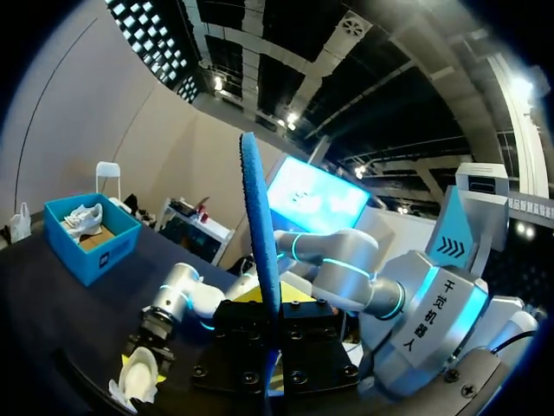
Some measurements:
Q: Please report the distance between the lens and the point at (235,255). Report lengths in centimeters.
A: 235.2
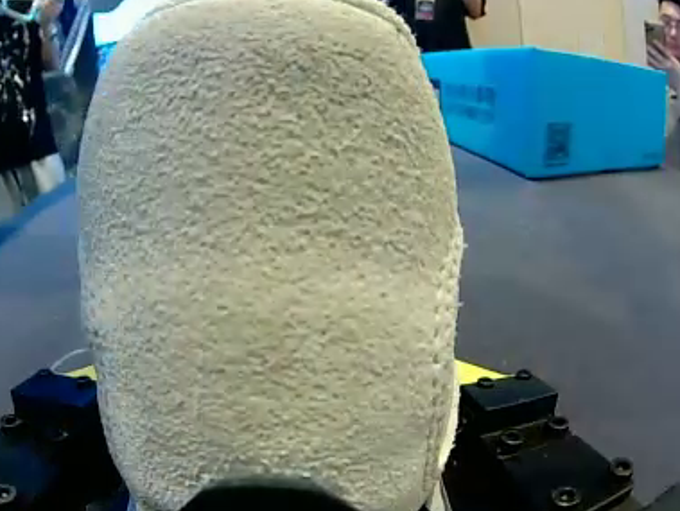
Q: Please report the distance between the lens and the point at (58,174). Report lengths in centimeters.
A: 115.0
